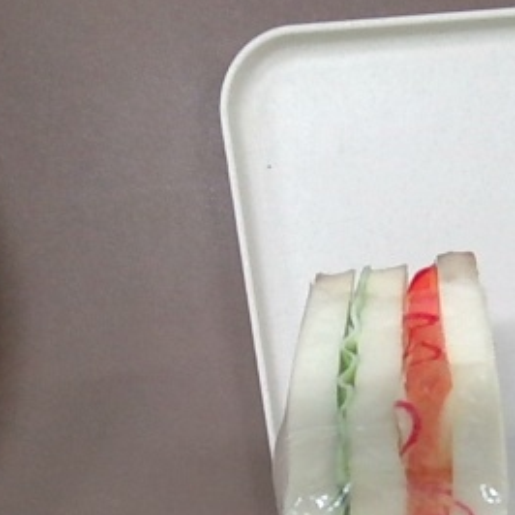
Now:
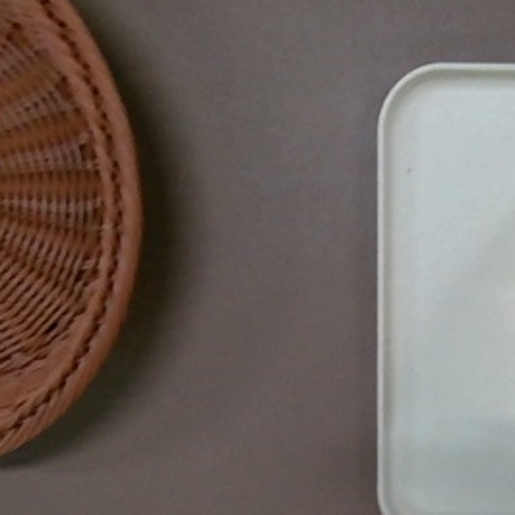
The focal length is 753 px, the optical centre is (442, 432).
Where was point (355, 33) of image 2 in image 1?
[174, 0]
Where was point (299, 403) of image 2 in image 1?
[173, 475]
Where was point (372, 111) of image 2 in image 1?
[210, 97]
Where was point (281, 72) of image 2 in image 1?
[84, 59]
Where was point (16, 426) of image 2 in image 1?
out of view
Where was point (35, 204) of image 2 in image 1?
out of view
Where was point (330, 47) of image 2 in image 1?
[143, 20]
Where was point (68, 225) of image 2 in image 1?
out of view
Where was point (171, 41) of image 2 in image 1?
out of view
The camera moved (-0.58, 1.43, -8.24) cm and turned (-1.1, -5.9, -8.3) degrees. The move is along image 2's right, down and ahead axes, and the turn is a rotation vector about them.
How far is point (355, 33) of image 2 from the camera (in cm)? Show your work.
Same point in image 1: (174, 0)
Lens distortion: small
With the camera's turn undone = (174, 0) rotated by (1.1, 5.9, 8.3) degrees = (320, -36)
Parallax in y = -36 - 33 = -69 px
Pixels from centre = -36 - 432 = -468 px
Depth = (focal length * move down - pixels from centre * move ahead) / parallax = (753 * 1.43 - (-468) * (-8.24)) / (-69) = (1076.79 - 3856.32) / (-69) = -2779.53 / (-69) = 40.3 cm
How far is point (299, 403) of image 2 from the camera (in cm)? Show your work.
Same point in image 1: (173, 475)
Lens distortion: small
With the camera's turn undone = (173, 475) rotated by (1.1, 5.9, 8.3) degrees = (255, 427)
Parallax in x = 255 - 299 = -44 px
Pixels from centre = 255 - 442 = -187 px
Depth = (focal length * move right - pixels from centre * move ahead) / parallax = (753 * (-0.58) - (-187) * (-8.24)) / (-44) = (-436.74 - 1540.88) / (-44) = -1977.62 / (-44) = 44.9 cm
